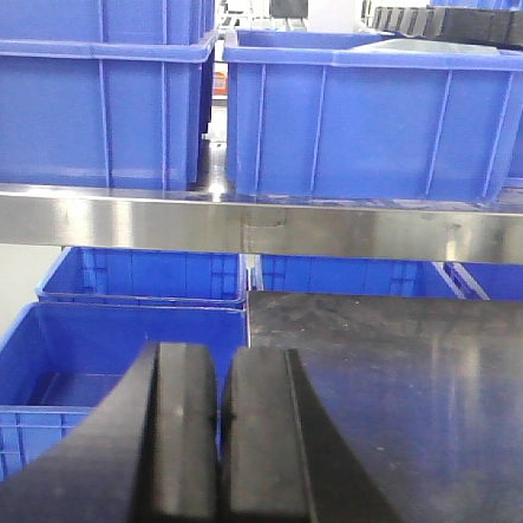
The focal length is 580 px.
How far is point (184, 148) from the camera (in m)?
0.658
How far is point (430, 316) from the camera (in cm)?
62.1
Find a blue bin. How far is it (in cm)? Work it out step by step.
Location: (332, 123)
Endpoints: (229, 112), (517, 122)
Span in the image = sqrt((517 - 229)^2 + (122 - 112)^2) = 288 px
Real span ≈ 31.8 cm
Depth = focal length * real span / span in the image = 580 * 31.8 / 288 = 64.0 cm
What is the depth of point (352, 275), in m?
1.420
